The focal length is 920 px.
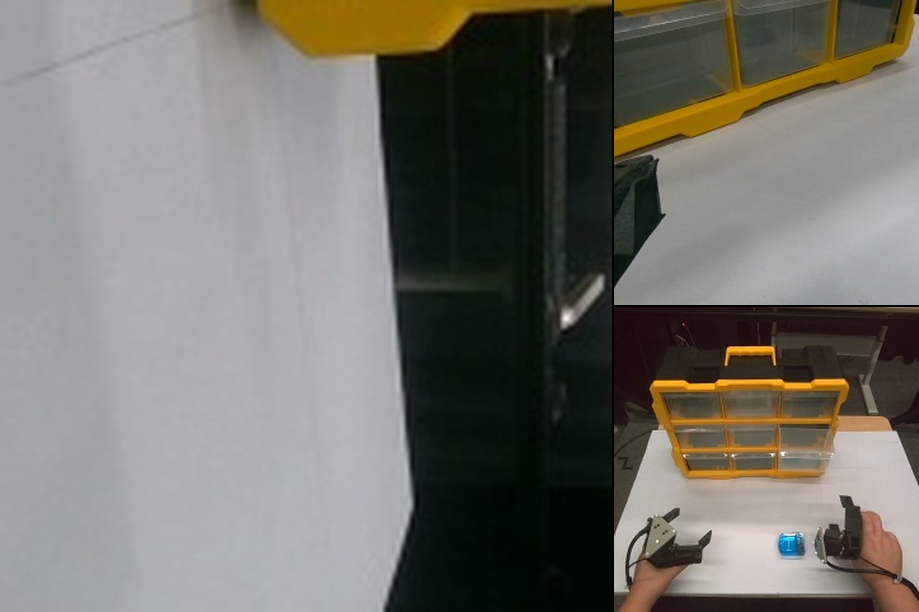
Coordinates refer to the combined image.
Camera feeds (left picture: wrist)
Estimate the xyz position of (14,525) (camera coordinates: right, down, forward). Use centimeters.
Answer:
(-4.6, 3.4, 14.5)

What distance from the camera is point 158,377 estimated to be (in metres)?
0.20

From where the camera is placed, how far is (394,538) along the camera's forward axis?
454mm

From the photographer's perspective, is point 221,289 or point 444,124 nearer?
point 221,289

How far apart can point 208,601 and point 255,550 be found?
0.113 ft

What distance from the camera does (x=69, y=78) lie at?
15.5 cm

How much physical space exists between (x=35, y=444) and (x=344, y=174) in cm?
21.6

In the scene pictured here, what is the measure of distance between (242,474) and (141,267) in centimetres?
8.3

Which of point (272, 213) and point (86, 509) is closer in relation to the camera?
point (86, 509)

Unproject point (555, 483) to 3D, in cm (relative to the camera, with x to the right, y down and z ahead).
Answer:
(33.6, 23.8, 127.1)

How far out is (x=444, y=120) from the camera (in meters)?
1.70

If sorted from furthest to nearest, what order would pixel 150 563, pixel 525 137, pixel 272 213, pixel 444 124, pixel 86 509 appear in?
pixel 444 124 > pixel 525 137 > pixel 272 213 > pixel 150 563 > pixel 86 509

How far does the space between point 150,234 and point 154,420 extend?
0.127 feet

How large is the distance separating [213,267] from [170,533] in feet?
0.20

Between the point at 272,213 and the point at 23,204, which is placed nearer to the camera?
the point at 23,204

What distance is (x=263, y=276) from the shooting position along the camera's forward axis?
0.26 m

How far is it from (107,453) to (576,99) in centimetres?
165.7

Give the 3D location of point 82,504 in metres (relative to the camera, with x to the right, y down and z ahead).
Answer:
(-0.040, 0.035, 0.165)

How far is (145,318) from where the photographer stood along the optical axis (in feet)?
0.61

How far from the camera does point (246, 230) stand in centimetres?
24.3

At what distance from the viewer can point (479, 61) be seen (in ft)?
5.47

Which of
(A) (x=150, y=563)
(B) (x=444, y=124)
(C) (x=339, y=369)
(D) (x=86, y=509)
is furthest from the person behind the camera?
(B) (x=444, y=124)

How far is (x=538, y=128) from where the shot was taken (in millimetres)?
1248
